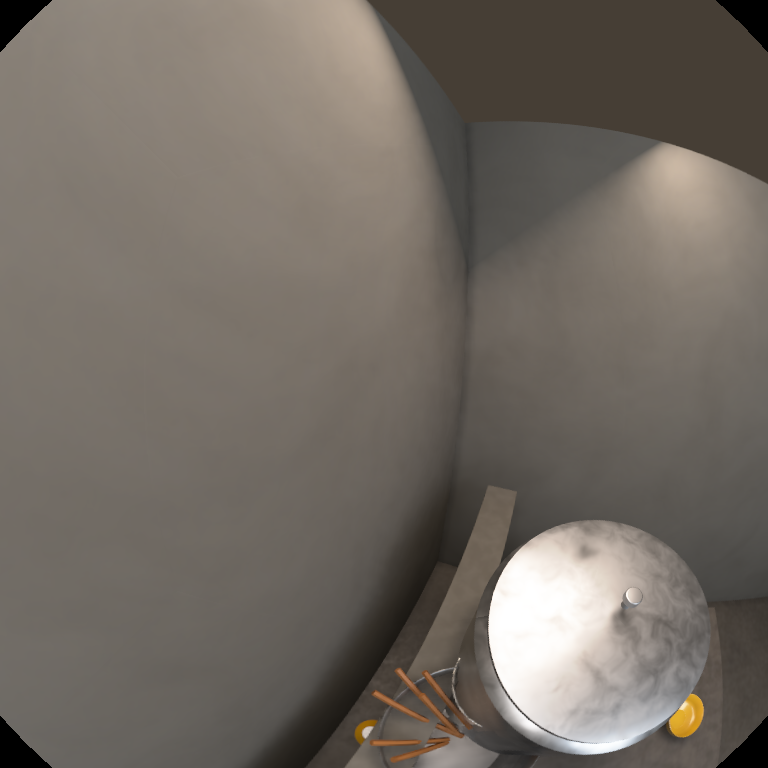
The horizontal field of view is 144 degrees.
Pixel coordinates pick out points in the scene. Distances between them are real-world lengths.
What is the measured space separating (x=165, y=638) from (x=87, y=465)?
248mm

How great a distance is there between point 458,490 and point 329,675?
1.170 meters

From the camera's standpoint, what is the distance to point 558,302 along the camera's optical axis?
1039 millimetres

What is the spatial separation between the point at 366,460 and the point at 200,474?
0.387 m

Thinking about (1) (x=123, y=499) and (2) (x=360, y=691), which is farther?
(2) (x=360, y=691)

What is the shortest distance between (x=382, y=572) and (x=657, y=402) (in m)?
1.293

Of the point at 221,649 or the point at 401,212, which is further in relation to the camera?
the point at 401,212

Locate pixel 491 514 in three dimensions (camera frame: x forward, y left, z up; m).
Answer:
(1.043, -0.409, -0.497)

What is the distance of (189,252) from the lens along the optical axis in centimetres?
22.3

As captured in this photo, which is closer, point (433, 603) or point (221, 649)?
point (221, 649)

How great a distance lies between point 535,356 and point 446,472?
688 millimetres

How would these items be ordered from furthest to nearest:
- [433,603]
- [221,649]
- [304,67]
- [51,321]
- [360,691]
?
[433,603] → [360,691] → [221,649] → [304,67] → [51,321]

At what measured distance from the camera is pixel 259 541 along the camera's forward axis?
1.192 ft

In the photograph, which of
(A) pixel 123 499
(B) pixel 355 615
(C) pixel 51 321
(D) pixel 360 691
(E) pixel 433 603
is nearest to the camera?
(C) pixel 51 321

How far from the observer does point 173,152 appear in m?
0.170

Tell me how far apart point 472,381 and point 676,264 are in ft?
3.454

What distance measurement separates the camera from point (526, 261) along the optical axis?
3.418 feet

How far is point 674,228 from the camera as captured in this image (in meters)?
0.677

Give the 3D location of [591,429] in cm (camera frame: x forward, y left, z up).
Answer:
(113.5, -92.4, -20.3)

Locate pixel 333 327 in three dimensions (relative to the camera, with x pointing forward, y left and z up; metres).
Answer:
(0.448, 0.075, 0.084)

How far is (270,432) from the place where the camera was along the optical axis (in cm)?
36.5

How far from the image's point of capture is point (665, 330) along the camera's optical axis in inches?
33.01

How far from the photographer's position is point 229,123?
0.672 ft
